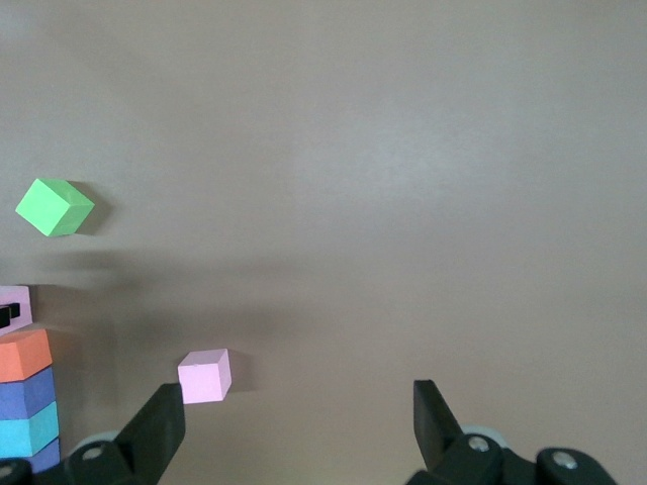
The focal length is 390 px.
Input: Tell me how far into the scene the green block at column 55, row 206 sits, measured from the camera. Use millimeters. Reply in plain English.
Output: The green block at column 55, row 206 appears at a camera distance of 541mm.
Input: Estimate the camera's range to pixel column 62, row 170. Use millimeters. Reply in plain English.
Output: The distance from the camera to pixel column 62, row 170 is 611mm.
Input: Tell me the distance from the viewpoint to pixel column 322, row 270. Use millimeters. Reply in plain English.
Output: From the look of it, pixel column 322, row 270 is 621mm from the camera.
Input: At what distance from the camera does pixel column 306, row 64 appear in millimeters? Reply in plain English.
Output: From the lens, pixel column 306, row 64 is about 587mm away.
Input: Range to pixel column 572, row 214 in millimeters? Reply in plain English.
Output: Relative to the camera, pixel column 572, row 214 sits at a depth of 604mm.
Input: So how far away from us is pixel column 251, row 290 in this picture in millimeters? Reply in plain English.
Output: Along the camera's viewing axis, pixel column 251, row 290 is 626mm out.
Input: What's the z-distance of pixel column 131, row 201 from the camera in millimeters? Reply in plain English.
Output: In this image, the depth of pixel column 131, row 201 is roughly 615mm.
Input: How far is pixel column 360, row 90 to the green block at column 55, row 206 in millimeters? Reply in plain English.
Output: Pixel column 360, row 90 and the green block at column 55, row 206 are 469mm apart.
